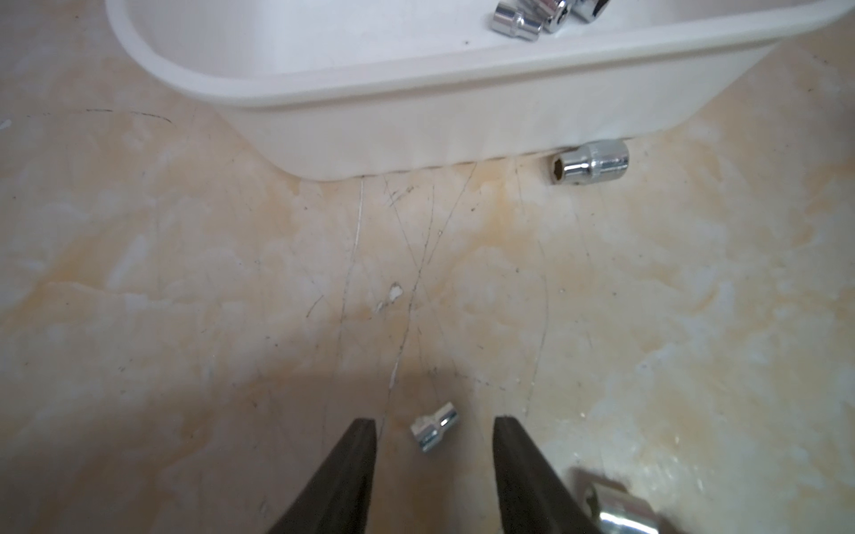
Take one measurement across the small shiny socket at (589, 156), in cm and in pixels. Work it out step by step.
Actual span ≈ 1.7 cm
Edge pixels: (587, 143), (593, 182)
Apparent span = √((593 − 587)² + (182 − 143)²) = 39 px
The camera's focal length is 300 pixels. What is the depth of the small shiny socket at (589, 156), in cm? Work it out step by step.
Depth = focal length × actual span ÷ apparent span = 300 × 1.7 ÷ 39 = 13.1 cm
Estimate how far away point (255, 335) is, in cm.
12.8
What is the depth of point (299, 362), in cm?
12.5
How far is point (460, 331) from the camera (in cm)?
12.8
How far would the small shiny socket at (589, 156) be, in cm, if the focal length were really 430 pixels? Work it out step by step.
Depth = focal length × actual span ÷ apparent span = 430 × 1.7 ÷ 39 = 18.7 cm
